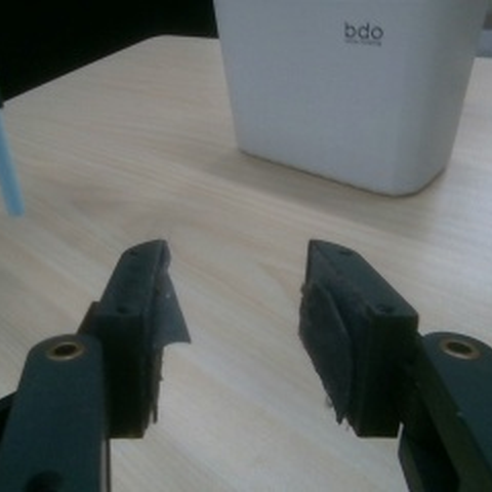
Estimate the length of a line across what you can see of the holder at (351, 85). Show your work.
Real size ≈ 14.3 cm
Edge pixels: (230, 98), (464, 98)
Size in pixels = 464 - 230 = 234 px
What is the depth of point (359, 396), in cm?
7.4
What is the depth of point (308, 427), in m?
0.172
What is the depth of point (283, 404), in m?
0.180
